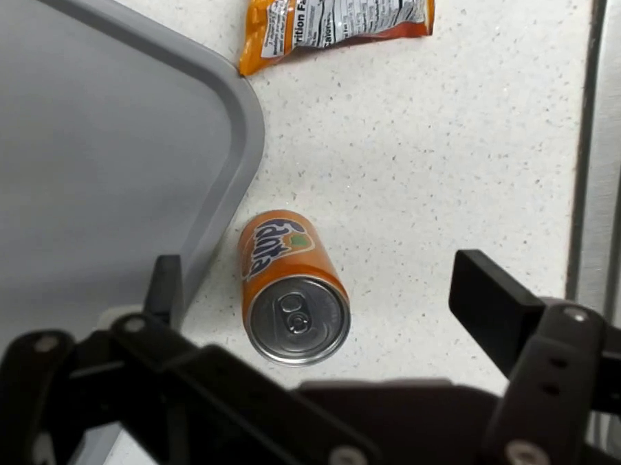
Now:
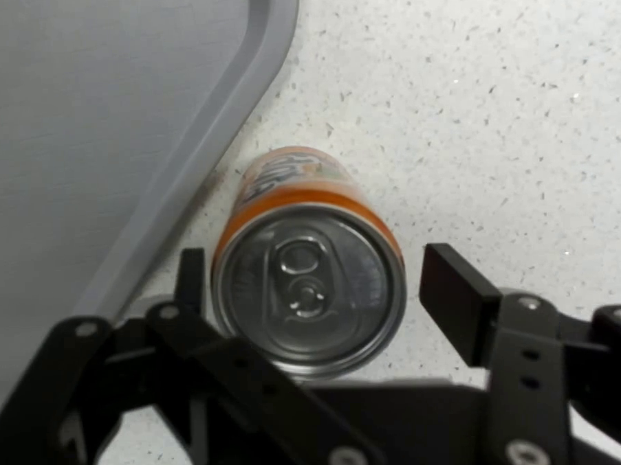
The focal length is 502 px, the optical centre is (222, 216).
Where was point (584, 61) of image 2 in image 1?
[447, 134]
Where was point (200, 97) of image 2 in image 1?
[206, 187]
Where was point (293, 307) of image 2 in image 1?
[291, 329]
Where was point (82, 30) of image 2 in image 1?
[120, 155]
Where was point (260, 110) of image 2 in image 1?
[247, 189]
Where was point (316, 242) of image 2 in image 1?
[299, 294]
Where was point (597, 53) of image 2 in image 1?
[454, 128]
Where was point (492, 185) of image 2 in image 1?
[403, 215]
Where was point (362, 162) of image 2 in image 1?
[318, 213]
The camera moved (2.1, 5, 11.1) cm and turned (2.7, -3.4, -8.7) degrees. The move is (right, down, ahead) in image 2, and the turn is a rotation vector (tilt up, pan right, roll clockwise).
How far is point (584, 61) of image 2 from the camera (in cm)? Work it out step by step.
Match in image 1: (447, 134)
Lens distortion: small
Corrected for the turn = (447, 134) rotated by (-2.7, 3.4, 8.7) degrees = (491, 194)
Parallax in y = 194 - 61 = 133 px
Pixels from centre = 194 - 216 = -22 px
Depth = (focal length · move down - pixels from centre · move ahead) / parallax = (502 · 5 - (-22) · 11.1) / 133 = (2510 - (-244.2)) / 133 = 2754.2 / 133 = 20.7 cm
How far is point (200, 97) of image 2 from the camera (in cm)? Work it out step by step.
Match in image 1: (206, 187)
Lens distortion: small
Corrected for the turn = (206, 187) rotated by (-2.7, 3.4, 8.7) degrees = (238, 211)
Parallax in y = 211 - 97 = 114 px
Pixels from centre = 211 - 216 = -5 px
Depth = (focal length · move down - pixels from centre · move ahead) / parallax = (502 · 5 - (-5) · 11.1) / 114 = (2510 - (-55.5)) / 114 = 2565.5 / 114 = 22.5 cm
